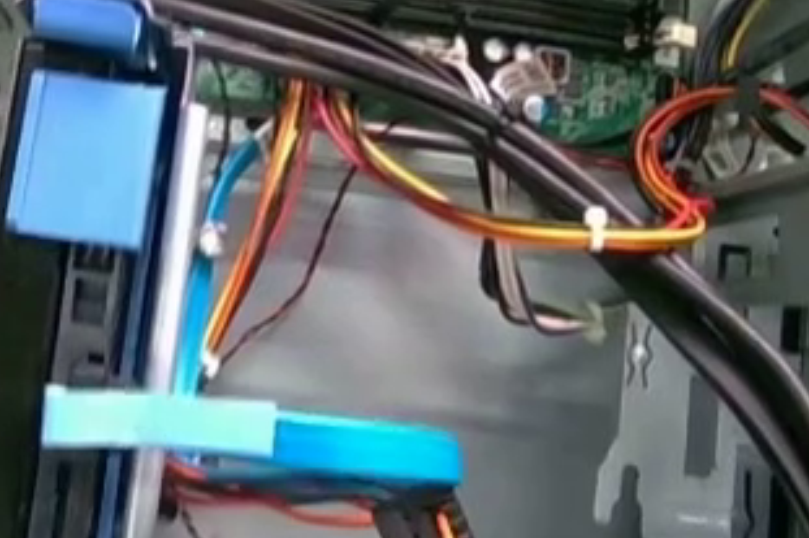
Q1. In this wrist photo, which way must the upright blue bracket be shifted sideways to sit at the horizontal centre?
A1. right

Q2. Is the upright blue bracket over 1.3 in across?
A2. no

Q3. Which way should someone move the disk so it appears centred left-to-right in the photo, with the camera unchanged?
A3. right

